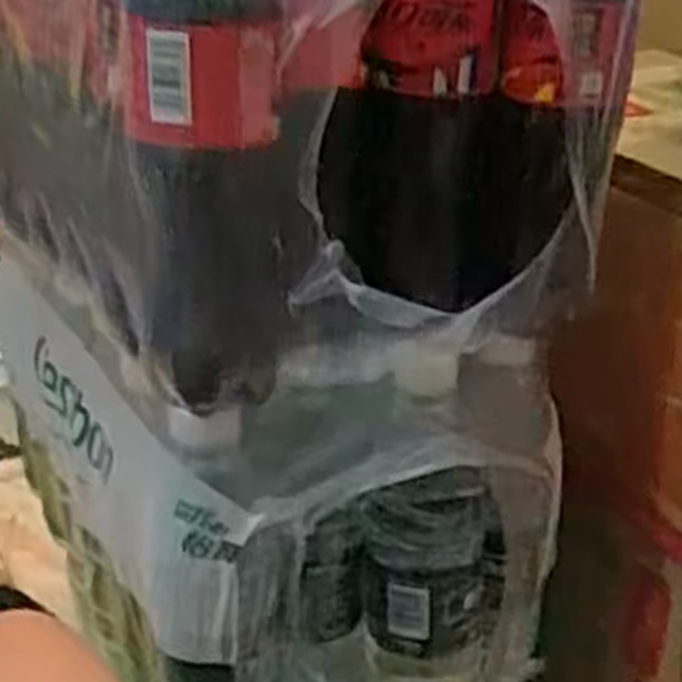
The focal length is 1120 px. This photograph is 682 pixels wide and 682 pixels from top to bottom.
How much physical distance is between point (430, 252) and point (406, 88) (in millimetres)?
79

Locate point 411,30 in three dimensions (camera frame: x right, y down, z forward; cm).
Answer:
(3.1, -13.3, 49.2)

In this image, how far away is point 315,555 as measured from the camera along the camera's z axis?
56.3 centimetres

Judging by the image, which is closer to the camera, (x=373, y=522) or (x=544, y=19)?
(x=544, y=19)

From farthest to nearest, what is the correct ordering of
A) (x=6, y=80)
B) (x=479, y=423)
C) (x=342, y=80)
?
(x=6, y=80) → (x=479, y=423) → (x=342, y=80)

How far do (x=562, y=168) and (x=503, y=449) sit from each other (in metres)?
0.146

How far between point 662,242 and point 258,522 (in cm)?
24.9

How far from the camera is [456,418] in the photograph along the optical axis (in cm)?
55.9

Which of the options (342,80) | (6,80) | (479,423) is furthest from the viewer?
(6,80)

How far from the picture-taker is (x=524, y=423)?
1.951 feet

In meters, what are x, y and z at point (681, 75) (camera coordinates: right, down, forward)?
(0.230, -0.179, 0.769)

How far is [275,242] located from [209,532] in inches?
5.51

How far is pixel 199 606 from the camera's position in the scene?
53.4 centimetres

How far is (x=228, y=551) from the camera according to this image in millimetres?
519

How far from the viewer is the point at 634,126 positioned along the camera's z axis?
0.653 m

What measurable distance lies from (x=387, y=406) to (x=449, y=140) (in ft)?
0.428

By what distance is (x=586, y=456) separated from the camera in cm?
62.2

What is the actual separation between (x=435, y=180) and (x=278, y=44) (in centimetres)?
12.3

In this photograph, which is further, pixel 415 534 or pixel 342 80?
pixel 415 534

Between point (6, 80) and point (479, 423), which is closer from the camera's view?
point (479, 423)

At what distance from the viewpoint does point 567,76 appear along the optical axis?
0.515 metres

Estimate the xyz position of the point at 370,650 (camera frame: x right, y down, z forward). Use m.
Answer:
(0.016, 0.170, 0.606)

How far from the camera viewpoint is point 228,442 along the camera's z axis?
518 millimetres
